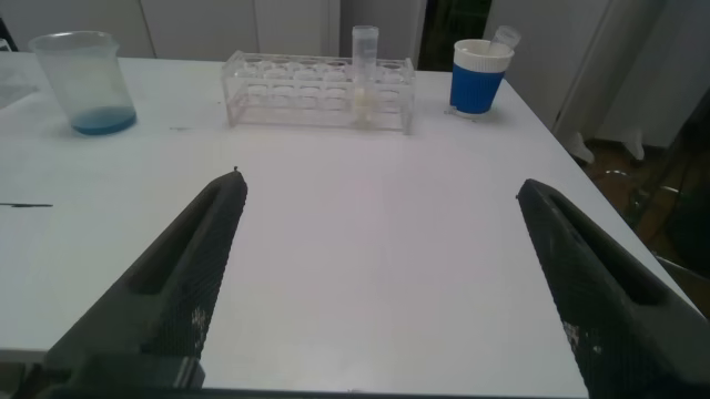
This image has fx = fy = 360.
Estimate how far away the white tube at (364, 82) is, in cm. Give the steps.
Physical span ≈ 12.2 cm
Edges: (364, 26), (364, 128)
Span in the image = 128 - 26 = 102 px
Distance from the camera = focal length × physical span / span in the image = 360 × 12.2 / 102 = 43.1 cm
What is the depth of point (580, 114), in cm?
160.9
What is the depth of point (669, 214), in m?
1.352
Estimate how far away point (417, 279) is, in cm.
28.4
